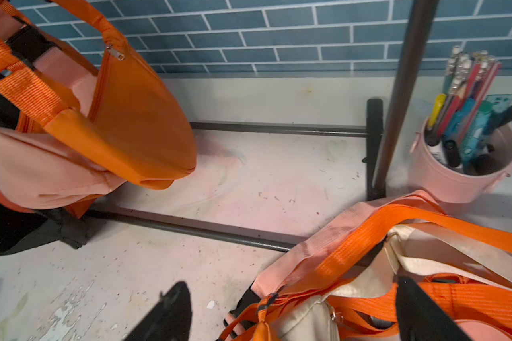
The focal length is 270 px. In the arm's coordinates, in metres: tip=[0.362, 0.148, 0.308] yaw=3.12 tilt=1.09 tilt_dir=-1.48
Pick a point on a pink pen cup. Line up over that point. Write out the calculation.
Pink pen cup: at (455, 188)
Going straight down, the gripper lands at: (329, 320)
Error right in the image ≈ 0.153 m
Error up in the image ≈ 0.121 m
Image right, in the arm's axes = (cos(yaw), sin(yaw)) = (cos(3.12), sin(3.12)) = (-1.000, 0.022)
Image up, in the arm's axes = (-sin(yaw), cos(yaw)) = (-0.022, -1.000)
Move = error right · image right + error up · image up = 0.153 · (-1.000, 0.022) + 0.121 · (-0.022, -1.000) = (-0.156, -0.118) m
New position = tip + move = (0.362, 0.148) + (-0.156, -0.118) = (0.206, 0.030) m
Distance to move = √((-0.156)² + (-0.118)²) = 0.196 m
Lined up before moving (within 0.02 m)? 0.196 ≥ 0.02, so no
